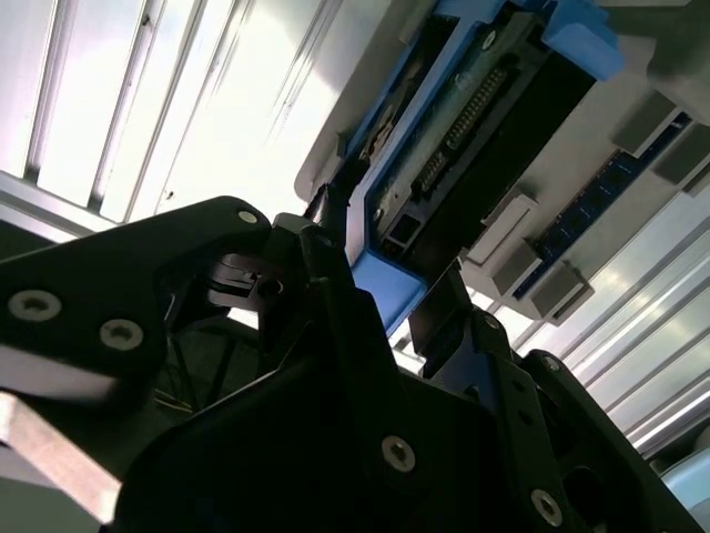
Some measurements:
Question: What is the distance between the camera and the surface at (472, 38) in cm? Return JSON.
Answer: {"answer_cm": 12.3}

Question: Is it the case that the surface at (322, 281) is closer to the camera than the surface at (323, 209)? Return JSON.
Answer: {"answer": true}

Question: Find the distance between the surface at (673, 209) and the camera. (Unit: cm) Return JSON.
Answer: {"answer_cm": 28.8}

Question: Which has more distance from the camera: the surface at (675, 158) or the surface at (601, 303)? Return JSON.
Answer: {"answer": "surface at (601, 303)"}

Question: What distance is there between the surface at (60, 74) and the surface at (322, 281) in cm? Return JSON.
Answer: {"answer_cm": 24.8}

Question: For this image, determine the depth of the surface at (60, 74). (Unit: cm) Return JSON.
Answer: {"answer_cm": 24.8}

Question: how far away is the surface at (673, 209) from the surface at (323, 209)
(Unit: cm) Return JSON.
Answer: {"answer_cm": 26.7}

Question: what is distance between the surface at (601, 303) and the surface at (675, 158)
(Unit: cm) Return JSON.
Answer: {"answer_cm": 11.8}

